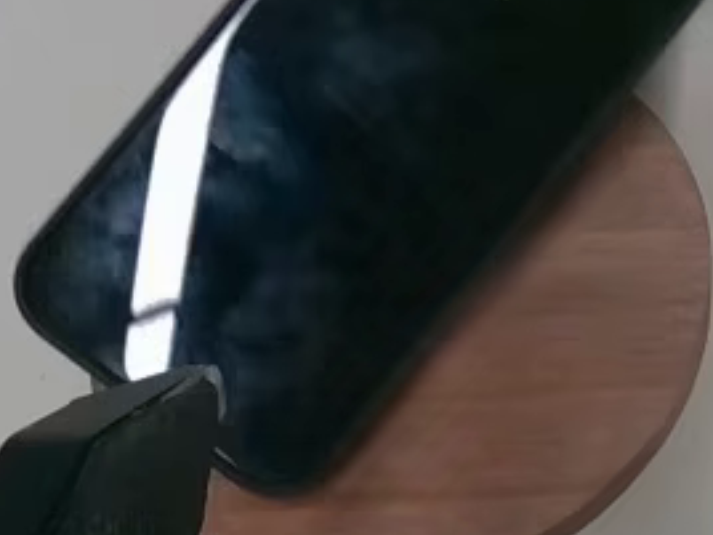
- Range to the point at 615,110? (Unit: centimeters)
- around 22.8 centimeters
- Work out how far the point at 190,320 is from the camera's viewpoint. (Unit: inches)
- around 8.7 inches
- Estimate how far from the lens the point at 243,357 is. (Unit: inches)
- around 8.6 inches
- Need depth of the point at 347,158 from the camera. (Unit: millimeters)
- around 221 millimeters
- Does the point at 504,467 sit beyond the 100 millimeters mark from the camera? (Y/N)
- Y
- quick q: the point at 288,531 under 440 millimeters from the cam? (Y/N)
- Y
